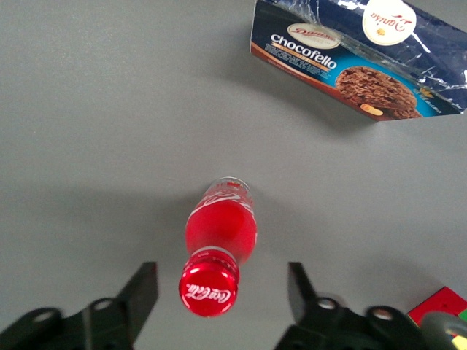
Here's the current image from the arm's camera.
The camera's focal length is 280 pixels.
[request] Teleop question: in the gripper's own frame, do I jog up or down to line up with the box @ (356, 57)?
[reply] It's up in the gripper's frame.
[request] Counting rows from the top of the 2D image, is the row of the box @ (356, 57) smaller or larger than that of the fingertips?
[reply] The row number is smaller for the box @ (356, 57).
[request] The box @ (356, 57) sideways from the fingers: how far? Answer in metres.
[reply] Close to 0.096 metres right.
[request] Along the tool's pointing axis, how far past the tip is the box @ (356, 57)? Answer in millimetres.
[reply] About 65 millimetres, forward only.
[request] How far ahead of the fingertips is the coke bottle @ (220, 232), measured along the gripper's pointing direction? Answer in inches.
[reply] It's 0.4 inches.
